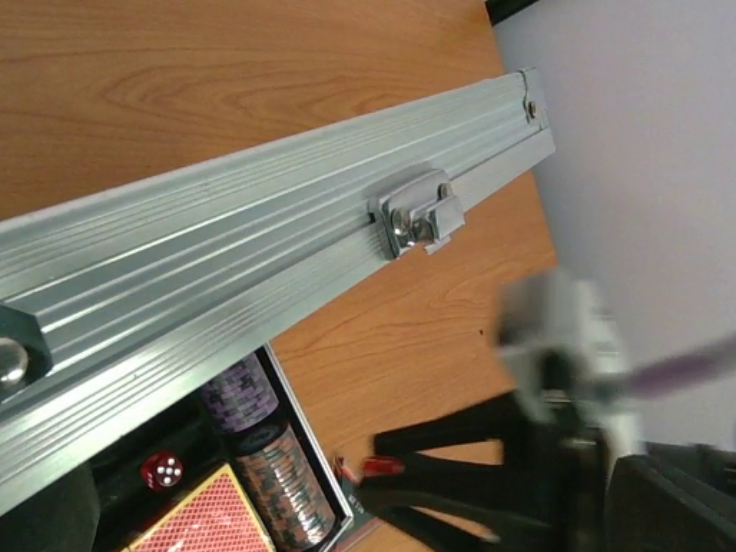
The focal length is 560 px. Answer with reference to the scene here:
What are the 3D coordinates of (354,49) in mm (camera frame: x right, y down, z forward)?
(-13, -219, 544)

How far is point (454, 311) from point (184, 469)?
0.338 m

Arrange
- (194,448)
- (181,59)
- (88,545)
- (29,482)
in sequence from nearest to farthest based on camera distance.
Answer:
(29,482)
(88,545)
(194,448)
(181,59)

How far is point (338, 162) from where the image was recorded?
122 mm

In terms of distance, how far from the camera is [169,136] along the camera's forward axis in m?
0.365

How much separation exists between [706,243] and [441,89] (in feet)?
1.320

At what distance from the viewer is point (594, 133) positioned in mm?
802

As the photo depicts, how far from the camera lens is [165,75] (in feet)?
1.227

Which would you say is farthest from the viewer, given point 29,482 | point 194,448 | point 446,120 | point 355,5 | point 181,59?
point 355,5

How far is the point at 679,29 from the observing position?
723mm

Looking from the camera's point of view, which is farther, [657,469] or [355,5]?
[355,5]

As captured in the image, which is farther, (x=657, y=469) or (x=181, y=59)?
(x=181, y=59)

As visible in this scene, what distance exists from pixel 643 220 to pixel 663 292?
10.2cm

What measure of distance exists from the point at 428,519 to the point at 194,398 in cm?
15.6

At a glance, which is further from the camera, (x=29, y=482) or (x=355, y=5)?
(x=355, y=5)

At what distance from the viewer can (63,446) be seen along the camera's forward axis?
73 millimetres

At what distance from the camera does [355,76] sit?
53.6 cm

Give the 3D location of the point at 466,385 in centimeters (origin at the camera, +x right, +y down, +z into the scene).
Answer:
(9.8, 10.9, 56.1)

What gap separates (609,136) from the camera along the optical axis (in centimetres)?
79.2

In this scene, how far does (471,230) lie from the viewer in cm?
63.6

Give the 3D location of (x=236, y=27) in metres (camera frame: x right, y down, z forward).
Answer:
(-0.102, -0.193, 0.434)

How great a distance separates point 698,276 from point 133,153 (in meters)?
0.712

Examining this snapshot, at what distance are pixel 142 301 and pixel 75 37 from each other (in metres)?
0.320
